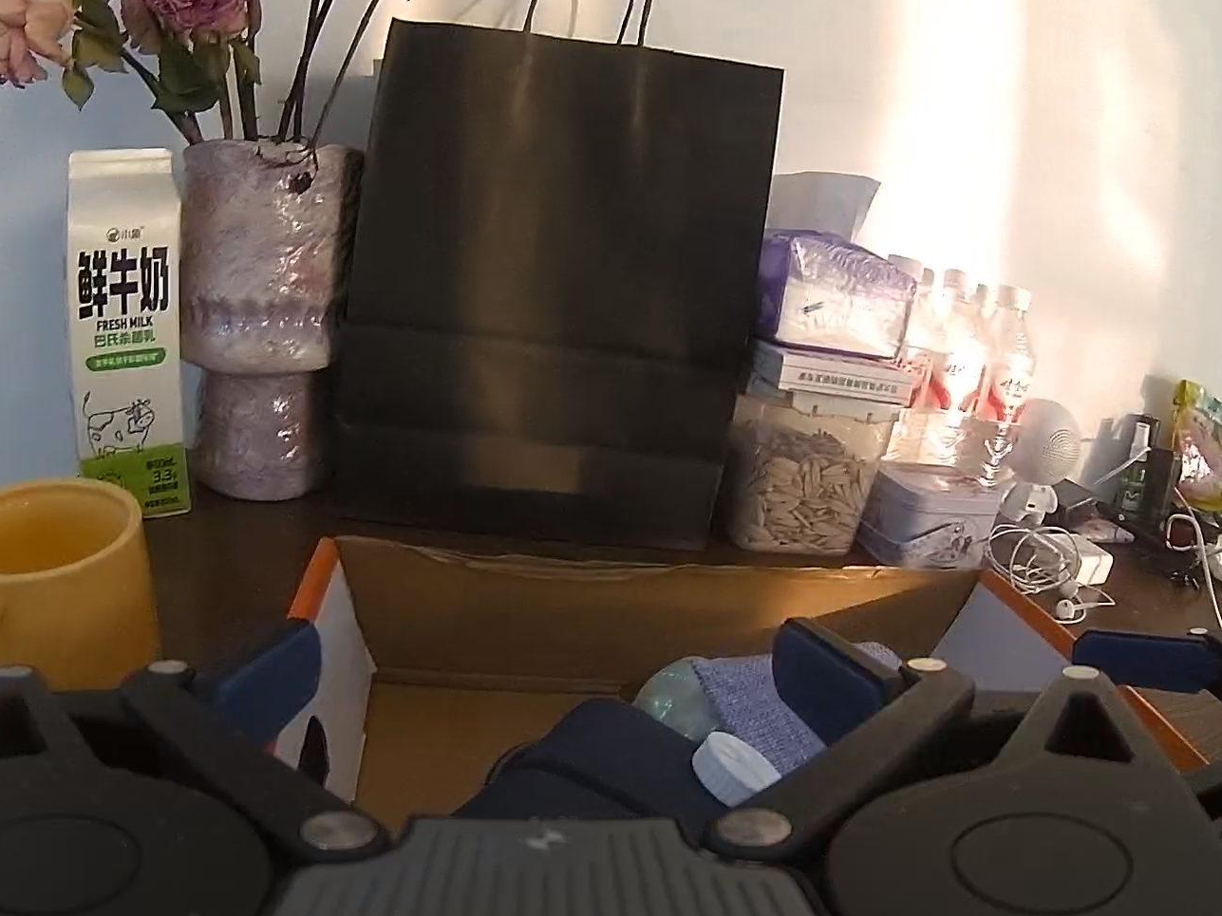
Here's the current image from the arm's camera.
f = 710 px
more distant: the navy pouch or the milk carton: The milk carton.
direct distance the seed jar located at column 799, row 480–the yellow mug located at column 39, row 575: 44.4 cm.
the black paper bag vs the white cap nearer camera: The white cap.
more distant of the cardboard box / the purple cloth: The cardboard box.
